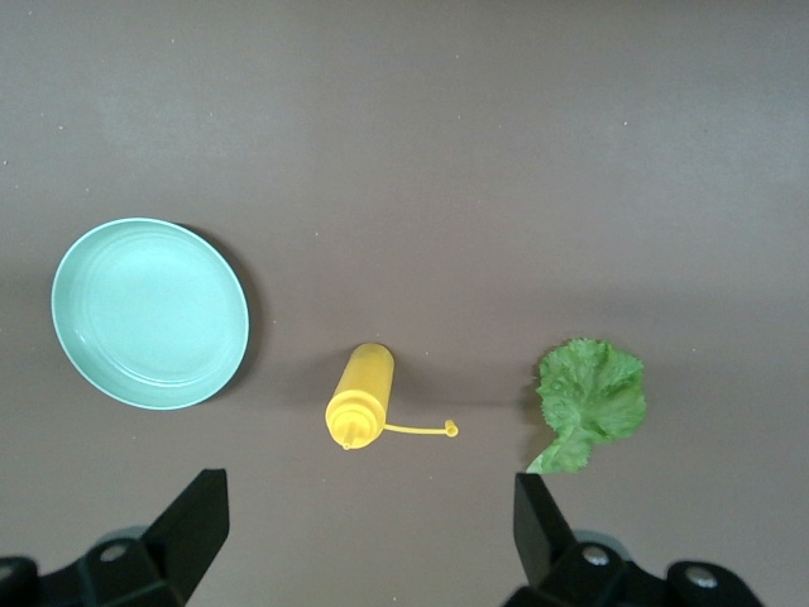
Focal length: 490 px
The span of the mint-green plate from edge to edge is 0.19 metres.
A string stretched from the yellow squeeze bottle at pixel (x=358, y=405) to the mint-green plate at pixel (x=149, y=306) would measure 0.27 metres.
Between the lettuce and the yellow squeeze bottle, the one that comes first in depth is the yellow squeeze bottle.
